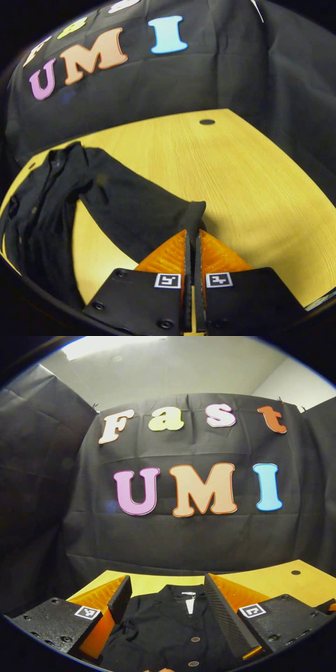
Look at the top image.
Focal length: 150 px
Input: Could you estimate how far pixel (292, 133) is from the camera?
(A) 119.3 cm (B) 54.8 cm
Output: (B) 54.8 cm
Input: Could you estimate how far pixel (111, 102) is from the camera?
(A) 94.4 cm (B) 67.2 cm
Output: (B) 67.2 cm
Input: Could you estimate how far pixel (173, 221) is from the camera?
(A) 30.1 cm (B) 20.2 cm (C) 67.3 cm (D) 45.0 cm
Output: (B) 20.2 cm
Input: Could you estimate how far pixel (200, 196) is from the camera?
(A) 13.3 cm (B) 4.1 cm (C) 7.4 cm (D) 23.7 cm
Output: (D) 23.7 cm
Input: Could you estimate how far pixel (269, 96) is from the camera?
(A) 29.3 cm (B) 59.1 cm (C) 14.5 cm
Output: (B) 59.1 cm
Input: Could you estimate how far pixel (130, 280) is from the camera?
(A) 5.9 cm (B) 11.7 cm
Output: (A) 5.9 cm
